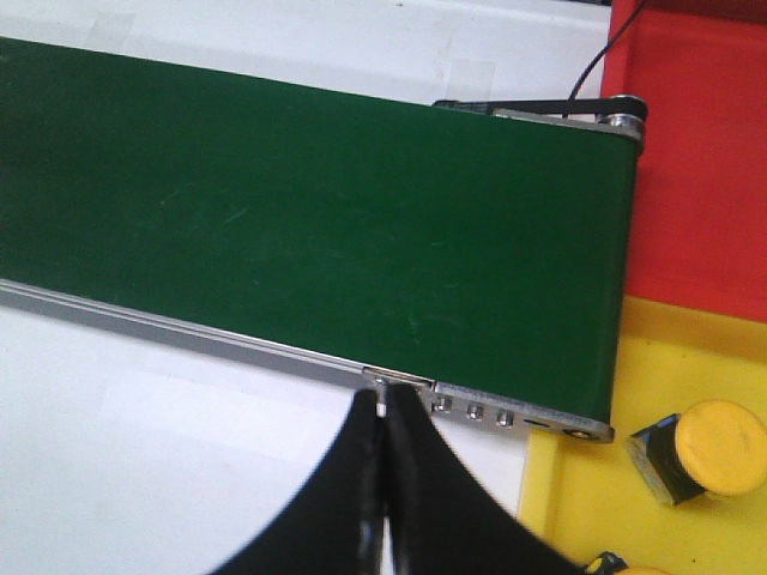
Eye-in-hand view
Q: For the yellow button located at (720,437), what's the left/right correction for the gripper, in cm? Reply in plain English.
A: The lateral move that lines the hand up with the yellow button located at (720,437) is 13.6 cm to the right.
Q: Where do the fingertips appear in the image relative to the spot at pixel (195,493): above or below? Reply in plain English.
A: The fingertips appear above the spot at pixel (195,493) in the image.
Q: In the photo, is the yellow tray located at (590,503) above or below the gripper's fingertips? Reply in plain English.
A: In the photo, the yellow tray located at (590,503) is below the gripper's fingertips.
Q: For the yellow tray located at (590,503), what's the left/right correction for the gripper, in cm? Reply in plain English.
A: The lateral move that lines the hand up with the yellow tray located at (590,503) is 10.5 cm to the right.
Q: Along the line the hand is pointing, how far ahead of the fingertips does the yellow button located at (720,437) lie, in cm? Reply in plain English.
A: Only counting the approach direction, the yellow button located at (720,437) is forward of the fingertip plane by 10.8 cm.
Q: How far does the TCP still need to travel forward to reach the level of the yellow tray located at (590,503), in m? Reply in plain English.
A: Moving straight along its axis, the tool tip reaches the level of the yellow tray located at (590,503) after 0.149 m.
